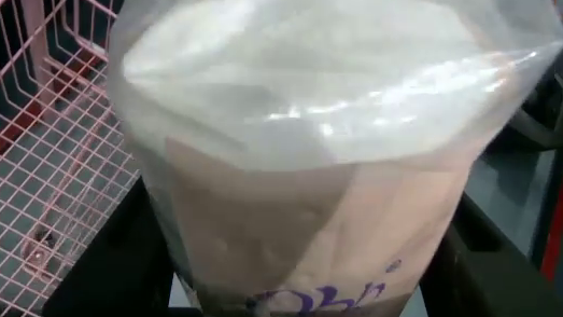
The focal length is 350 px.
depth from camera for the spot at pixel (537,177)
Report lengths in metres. About 1.77 m
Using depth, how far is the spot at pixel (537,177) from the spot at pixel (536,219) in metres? About 0.20 m
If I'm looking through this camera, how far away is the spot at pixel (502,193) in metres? About 1.62 m
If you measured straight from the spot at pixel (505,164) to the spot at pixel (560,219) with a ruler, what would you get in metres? About 0.41 m
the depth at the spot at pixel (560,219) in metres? About 1.76 m
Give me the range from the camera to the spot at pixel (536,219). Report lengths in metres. About 1.72 m
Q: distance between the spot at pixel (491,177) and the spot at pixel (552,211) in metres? About 0.44 m
